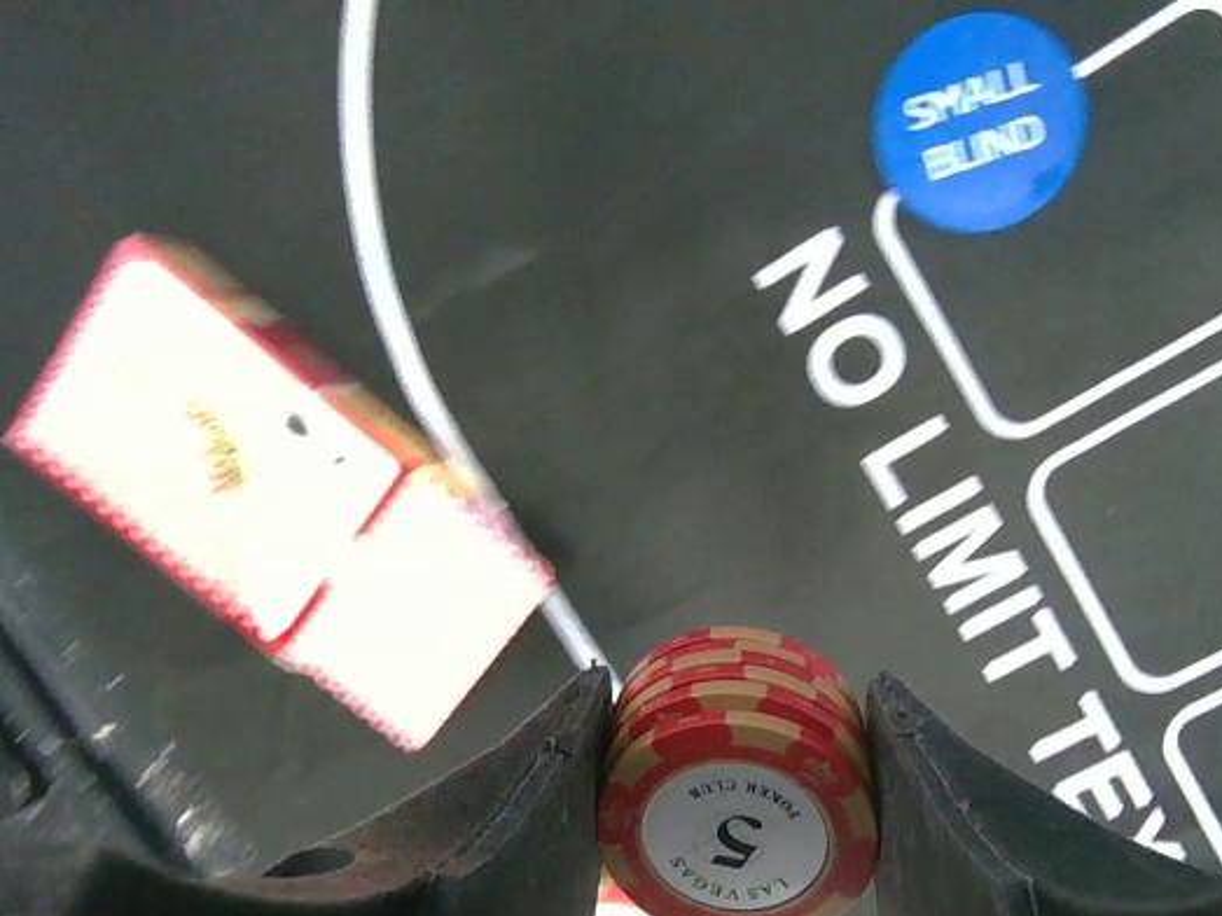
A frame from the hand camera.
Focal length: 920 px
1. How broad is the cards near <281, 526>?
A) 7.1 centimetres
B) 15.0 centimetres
A)
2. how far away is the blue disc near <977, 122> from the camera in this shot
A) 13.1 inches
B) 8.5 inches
B)
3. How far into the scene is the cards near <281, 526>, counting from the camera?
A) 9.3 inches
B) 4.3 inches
A)
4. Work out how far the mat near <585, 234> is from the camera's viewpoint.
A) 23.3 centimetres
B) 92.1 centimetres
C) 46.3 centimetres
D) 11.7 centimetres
A)
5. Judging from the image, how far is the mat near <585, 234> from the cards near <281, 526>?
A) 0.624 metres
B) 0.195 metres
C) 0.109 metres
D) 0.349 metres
C)
